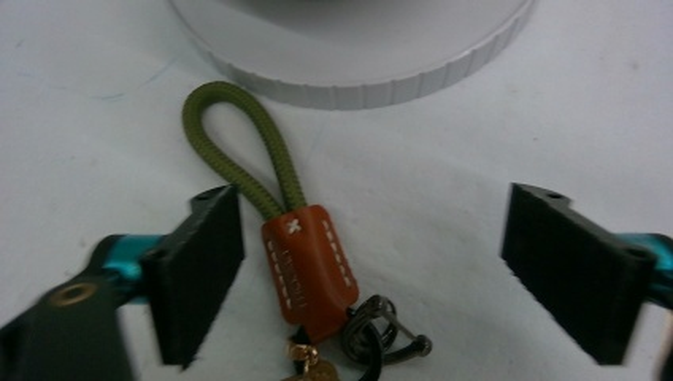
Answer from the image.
The spot at pixel (465, 280) sits 113 millimetres from the camera.
The estimated distance from the spot at pixel (534, 119) to the spot at pixel (476, 194) is 37 millimetres.
Measured from the camera, the spot at pixel (510, 334) is 107 millimetres away.
Looking through the camera, the spot at pixel (476, 194) is about 121 millimetres away.
The z-distance from the camera to the spot at pixel (445, 213) is 120 millimetres.
The scene depth at the spot at pixel (57, 219) is 130 millimetres.
Seen from the camera, the spot at pixel (354, 115) lies at a depth of 133 millimetres.
